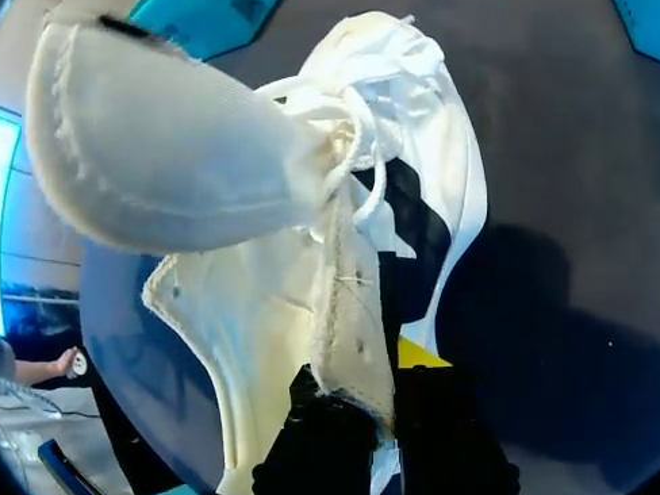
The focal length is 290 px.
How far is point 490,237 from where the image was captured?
0.15 metres

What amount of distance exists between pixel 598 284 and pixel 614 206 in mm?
52

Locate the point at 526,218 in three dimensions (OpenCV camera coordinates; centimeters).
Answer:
(11.5, -1.6, 13.9)

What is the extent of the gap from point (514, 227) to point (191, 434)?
40.8 centimetres

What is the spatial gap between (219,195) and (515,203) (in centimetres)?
15.7

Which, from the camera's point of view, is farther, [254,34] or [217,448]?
[254,34]

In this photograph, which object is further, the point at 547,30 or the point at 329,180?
the point at 547,30

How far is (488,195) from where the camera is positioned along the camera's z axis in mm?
150

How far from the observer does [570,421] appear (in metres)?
0.11

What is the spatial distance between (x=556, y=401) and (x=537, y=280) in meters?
0.08

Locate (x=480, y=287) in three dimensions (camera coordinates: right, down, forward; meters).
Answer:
(0.087, 0.025, 0.150)

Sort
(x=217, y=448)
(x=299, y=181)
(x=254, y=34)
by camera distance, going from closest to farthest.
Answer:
(x=299, y=181) → (x=217, y=448) → (x=254, y=34)

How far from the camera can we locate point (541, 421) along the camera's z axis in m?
0.12

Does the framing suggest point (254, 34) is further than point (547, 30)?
Yes

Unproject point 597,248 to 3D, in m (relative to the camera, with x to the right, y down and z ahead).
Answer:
(0.157, 0.003, 0.115)

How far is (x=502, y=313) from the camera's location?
142 mm

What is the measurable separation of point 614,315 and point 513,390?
81 millimetres

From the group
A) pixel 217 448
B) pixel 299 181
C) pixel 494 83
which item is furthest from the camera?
pixel 217 448

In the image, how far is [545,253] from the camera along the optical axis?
0.13m

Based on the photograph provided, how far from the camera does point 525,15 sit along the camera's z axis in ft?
0.45

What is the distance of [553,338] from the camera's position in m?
0.12

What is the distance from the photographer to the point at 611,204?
11.0 centimetres

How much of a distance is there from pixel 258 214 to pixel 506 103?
0.17m
